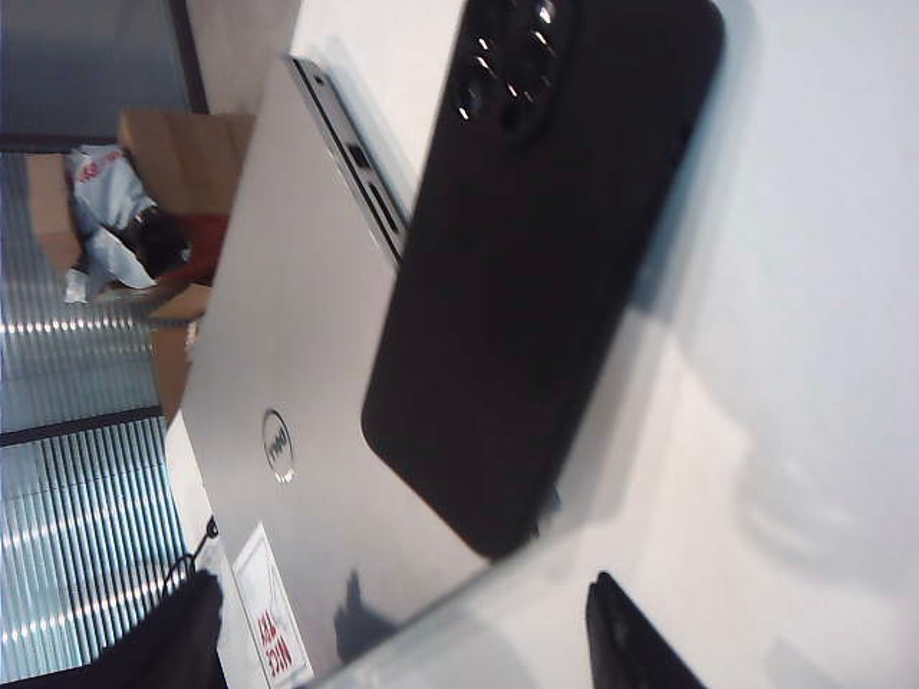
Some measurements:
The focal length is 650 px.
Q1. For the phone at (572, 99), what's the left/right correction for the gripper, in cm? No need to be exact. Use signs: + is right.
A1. +3

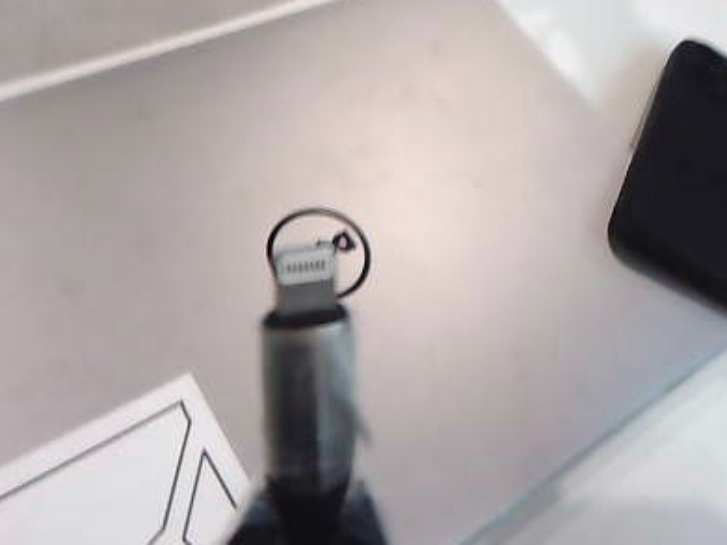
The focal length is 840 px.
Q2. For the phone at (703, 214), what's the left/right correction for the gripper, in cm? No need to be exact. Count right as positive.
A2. +14

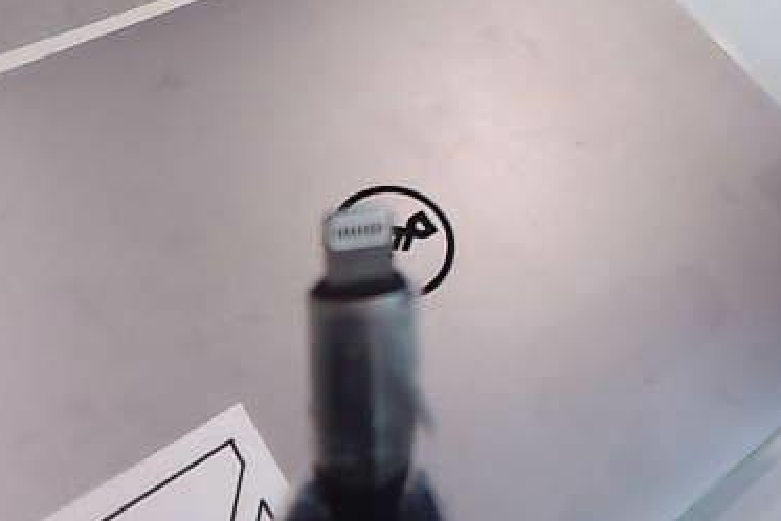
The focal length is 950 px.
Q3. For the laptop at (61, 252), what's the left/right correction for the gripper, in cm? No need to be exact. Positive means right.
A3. -11

